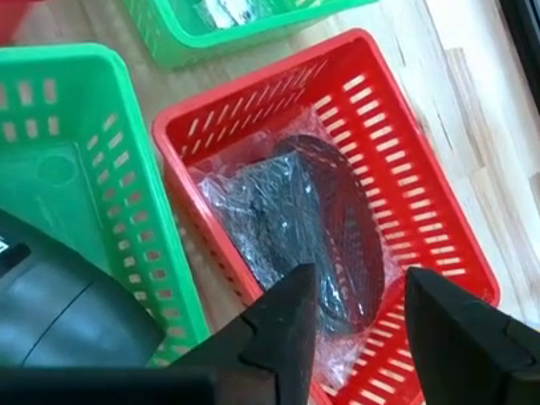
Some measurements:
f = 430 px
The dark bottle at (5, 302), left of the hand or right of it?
left
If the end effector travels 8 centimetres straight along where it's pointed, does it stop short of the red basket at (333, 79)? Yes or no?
yes
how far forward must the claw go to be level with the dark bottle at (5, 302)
0.01 metres
